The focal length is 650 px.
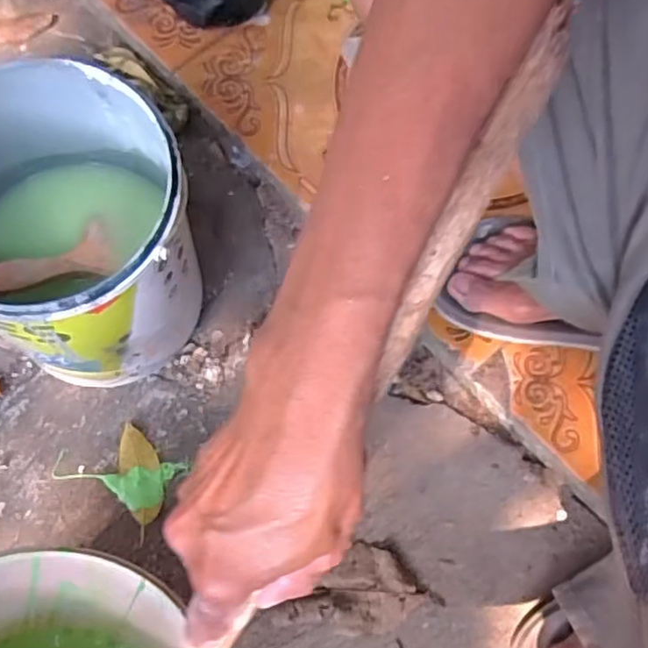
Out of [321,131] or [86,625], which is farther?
[321,131]

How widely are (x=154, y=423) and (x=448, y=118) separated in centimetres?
40.6

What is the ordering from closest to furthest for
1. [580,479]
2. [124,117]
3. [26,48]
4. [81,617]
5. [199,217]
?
1. [81,617]
2. [124,117]
3. [580,479]
4. [199,217]
5. [26,48]

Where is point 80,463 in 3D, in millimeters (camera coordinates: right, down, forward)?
(-209, 120, 528)

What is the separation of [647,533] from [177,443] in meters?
0.363

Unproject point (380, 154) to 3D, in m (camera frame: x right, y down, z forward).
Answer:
(0.018, -0.053, 0.223)

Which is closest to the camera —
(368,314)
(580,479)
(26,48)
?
(368,314)

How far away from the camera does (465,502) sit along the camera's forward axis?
546mm

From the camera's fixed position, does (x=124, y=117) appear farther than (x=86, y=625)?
Yes

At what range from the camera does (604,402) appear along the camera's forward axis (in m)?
0.358

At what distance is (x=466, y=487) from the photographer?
0.552m

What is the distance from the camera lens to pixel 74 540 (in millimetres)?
505

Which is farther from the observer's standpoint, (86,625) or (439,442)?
(439,442)

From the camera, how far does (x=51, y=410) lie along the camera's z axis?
54.4cm

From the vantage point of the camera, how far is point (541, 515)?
54.6 cm

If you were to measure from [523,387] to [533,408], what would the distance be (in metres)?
0.020

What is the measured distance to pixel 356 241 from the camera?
22.1 centimetres

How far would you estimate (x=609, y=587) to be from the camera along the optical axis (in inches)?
15.31

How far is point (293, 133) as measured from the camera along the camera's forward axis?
636mm

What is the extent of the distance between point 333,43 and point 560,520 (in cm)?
49.4

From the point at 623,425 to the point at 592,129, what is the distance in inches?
5.97

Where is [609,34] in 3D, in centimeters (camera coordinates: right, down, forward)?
(12.6, -12.5, 32.1)

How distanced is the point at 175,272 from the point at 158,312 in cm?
3.4
